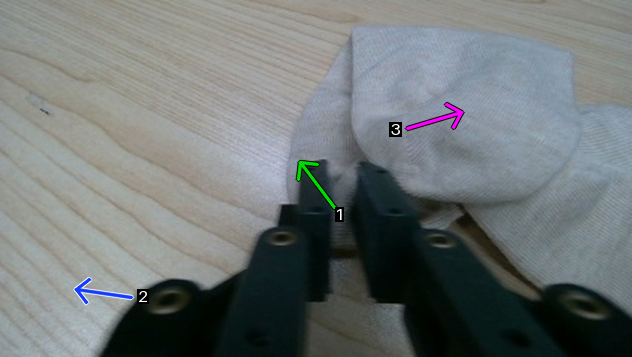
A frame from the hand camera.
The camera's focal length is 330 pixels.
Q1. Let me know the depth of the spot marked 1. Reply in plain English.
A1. Along the camera's viewing axis, the spot marked 1 is 4.3 inches out.

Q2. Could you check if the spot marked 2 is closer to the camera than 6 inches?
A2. Yes

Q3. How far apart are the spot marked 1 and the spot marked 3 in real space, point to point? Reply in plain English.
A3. The real-world distance between the spot marked 1 and the spot marked 3 is approximately 2.0 inches.

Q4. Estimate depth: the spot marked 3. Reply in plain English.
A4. The spot marked 3 sits 3.7 inches from the camera.

